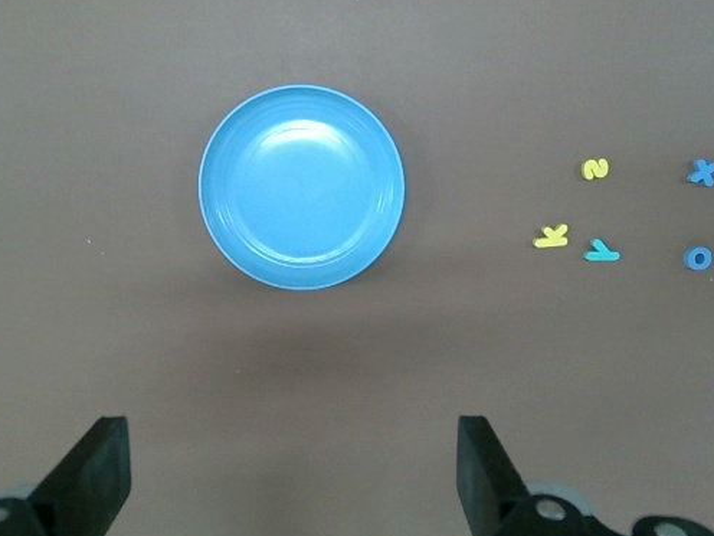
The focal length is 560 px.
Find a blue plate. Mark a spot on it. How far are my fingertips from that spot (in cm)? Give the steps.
Where the fingertips would meet: at (294, 429), depth ≈ 16.4 cm
Blue plate: at (303, 186), depth ≈ 55.2 cm
Ahead = object depth − fingertip depth = 55.2 − 16.4 = 38.8 cm
Right of the fingertips ≈ -1.6 cm
Down from the fingertips ≈ -9.3 cm
Total distance = √(ahead² + right² + down²) = √(38.8² + (-1.6)² + (-9.3)²) = 39.9 cm
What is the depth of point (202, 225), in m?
0.563
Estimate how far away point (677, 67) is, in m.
0.547
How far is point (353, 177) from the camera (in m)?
0.550
